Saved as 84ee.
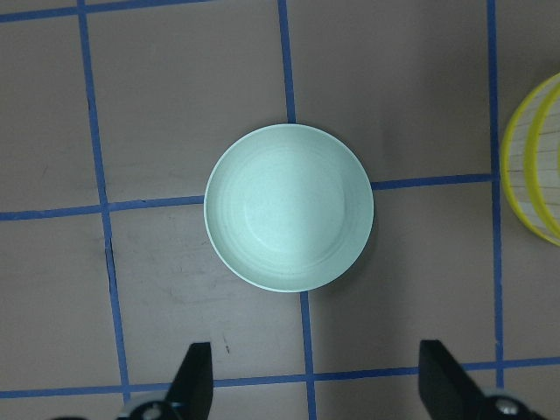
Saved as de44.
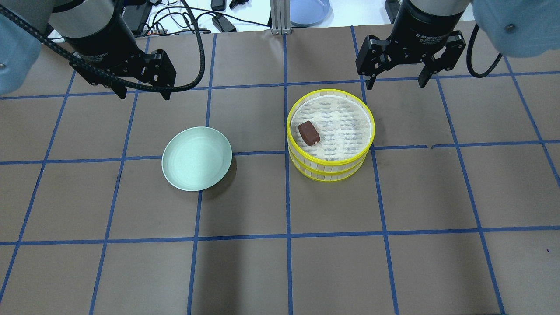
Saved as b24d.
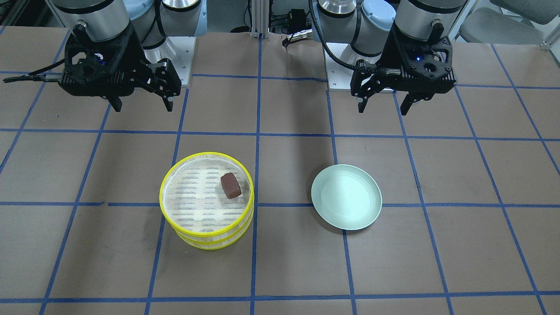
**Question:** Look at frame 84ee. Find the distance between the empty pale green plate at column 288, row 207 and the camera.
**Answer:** 49.7 cm

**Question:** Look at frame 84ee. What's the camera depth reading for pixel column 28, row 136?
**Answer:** 50.2 cm

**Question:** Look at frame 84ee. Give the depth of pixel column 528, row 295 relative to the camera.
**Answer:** 50.2 cm

